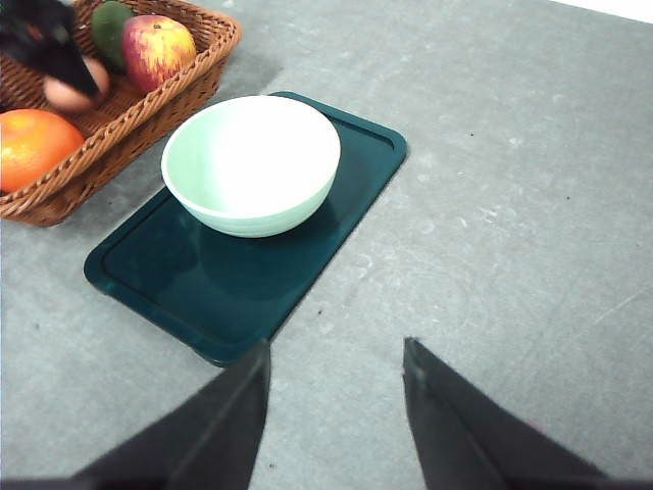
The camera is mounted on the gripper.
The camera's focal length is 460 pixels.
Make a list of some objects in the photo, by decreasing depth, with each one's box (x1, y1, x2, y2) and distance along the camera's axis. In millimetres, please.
- green avocado: [91, 0, 136, 72], 466 mm
- brown egg: [43, 57, 109, 113], 421 mm
- red apple: [122, 15, 196, 92], 418 mm
- light green bowl: [161, 95, 341, 238], 405 mm
- brown wicker basket: [0, 0, 241, 226], 377 mm
- orange fruit: [0, 108, 85, 192], 353 mm
- dark green tray: [85, 92, 407, 365], 345 mm

